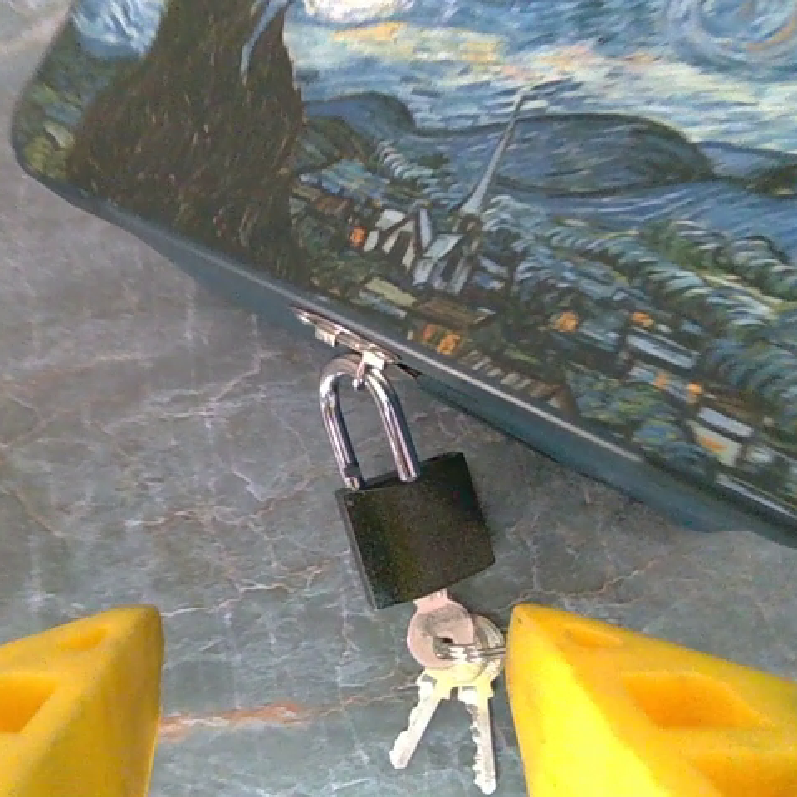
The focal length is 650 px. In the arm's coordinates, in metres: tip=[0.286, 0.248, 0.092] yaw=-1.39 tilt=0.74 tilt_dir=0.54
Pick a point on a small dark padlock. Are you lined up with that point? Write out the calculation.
Small dark padlock: pixel (414, 518)
Where the gripper would land if lowered straight down: (416, 604)
Gap right in the image: about 0.000 m
Gap up in the image: about 0.019 m
Image right, in the arm's axes = (cos(yaw), sin(yaw)) = (cos(-1.39), sin(-1.39)) = (0.180, -0.984)
Image up, in the arm's axes = (-sin(yaw), cos(yaw)) = (0.984, 0.180)
Move = gap right * image right + gap up * image up = 0.000 * (0.180, -0.984) + 0.019 * (0.984, 0.180) = (0.019, 0.003) m
Target = tip + move = (0.286, 0.248) + (0.019, 0.003) = (0.305, 0.251) m
Distance to move = sqrt(0.019^2 + 0.003^2) = 0.019 m
Lined up (within 0.02 m)? 0.019 < 0.02, so yes
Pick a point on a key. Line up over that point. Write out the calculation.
Key: pixel (439, 618)
Where the gripper would land if lowered straight down: (416, 604)
Gap right in the image: about 0.003 m
Gap up in the image: about -0.004 m
Image right, in the arm's axes = (cos(yaw), sin(yaw)) = (cos(-1.39), sin(-1.39)) = (0.180, -0.984)
Image up, in the arm's axes = (-sin(yaw), cos(yaw)) = (0.984, 0.180)
Move = gap right * image right + gap up * image up = 0.003 * (0.180, -0.984) + (-0.004) * (0.984, 0.180) = (-0.003, -0.004) m
Target = tip + move = (0.286, 0.248) + (-0.003, -0.004) = (0.283, 0.244) m
Distance to move = sqrt((-0.003)^2 + (-0.004)^2) = 0.005 m
Lined up already (within 0.02 m)? 0.005 < 0.02, so yes
